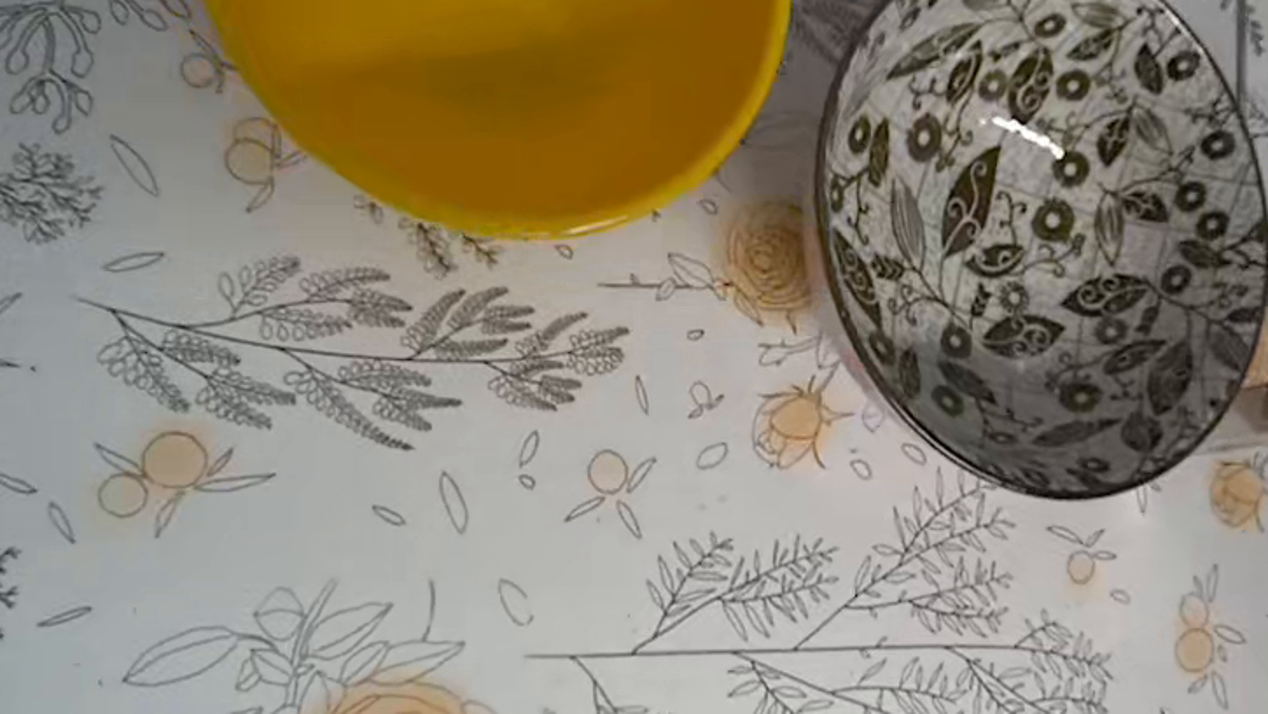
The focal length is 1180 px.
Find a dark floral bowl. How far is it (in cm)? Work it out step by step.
Position in the image: (1043, 228)
Edges: (817, 219), (1263, 219)
Span in pixels = 1263 − 817 = 446 px
Actual span ≈ 10.7 cm
Depth = focal length × actual span / span in pixels = 1180 × 10.7 / 446 = 28.3 cm
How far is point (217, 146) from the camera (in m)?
0.25
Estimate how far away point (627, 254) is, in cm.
28.3
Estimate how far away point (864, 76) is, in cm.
26.8
